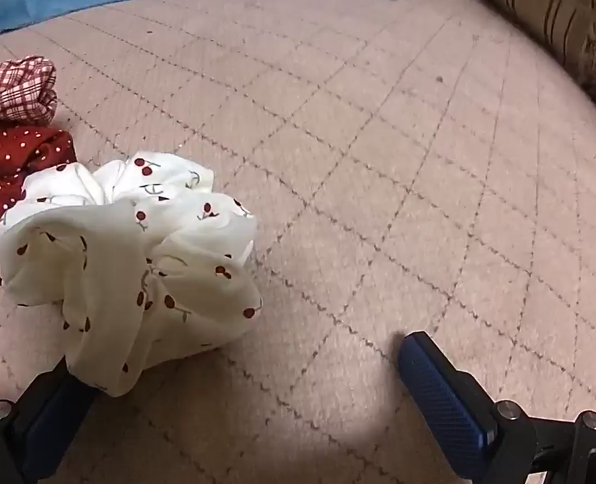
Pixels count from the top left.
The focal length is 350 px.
depth to the point at (395, 63) (mm): 204
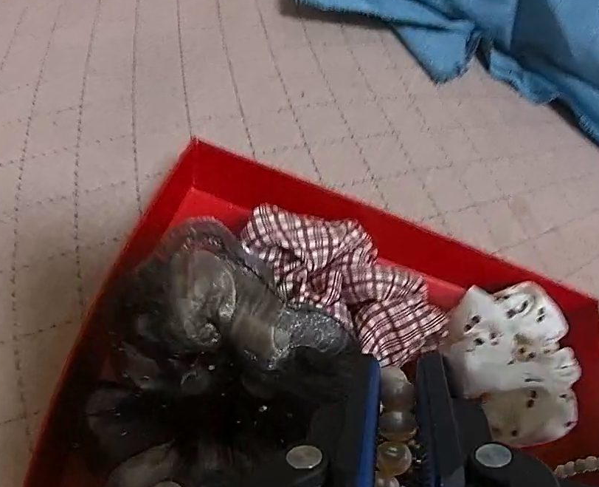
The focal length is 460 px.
depth to the point at (513, 38) (mm): 397
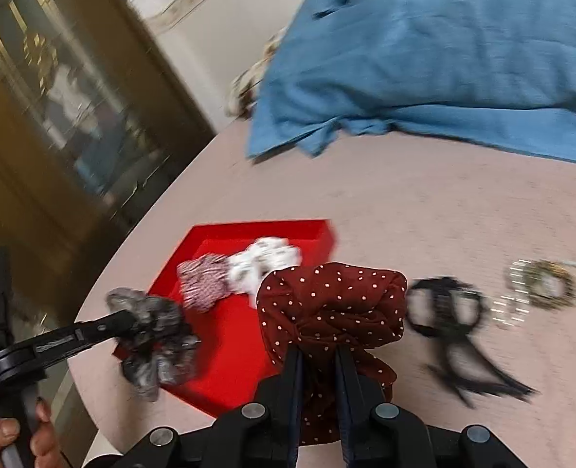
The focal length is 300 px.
depth to the point at (130, 183) (mm): 1021
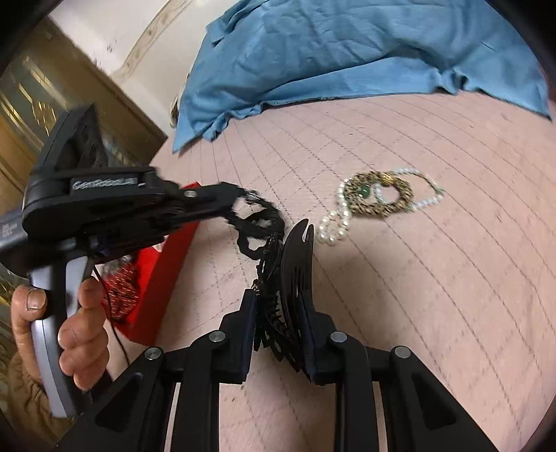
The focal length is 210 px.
depth to the point at (382, 242) (mm): 156
